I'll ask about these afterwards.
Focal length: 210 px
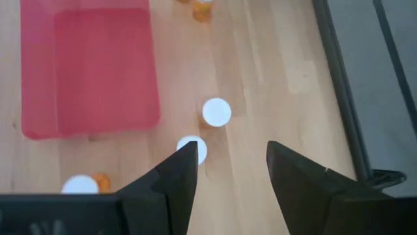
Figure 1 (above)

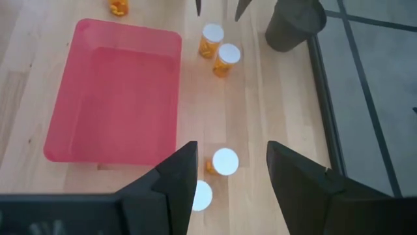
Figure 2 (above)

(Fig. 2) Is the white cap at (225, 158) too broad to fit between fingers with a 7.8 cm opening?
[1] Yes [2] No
2
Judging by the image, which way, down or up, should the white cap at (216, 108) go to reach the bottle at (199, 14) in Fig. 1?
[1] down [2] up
2
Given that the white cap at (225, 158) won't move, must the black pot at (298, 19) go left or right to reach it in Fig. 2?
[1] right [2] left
2
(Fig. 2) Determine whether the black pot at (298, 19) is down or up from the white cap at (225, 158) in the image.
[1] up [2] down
1
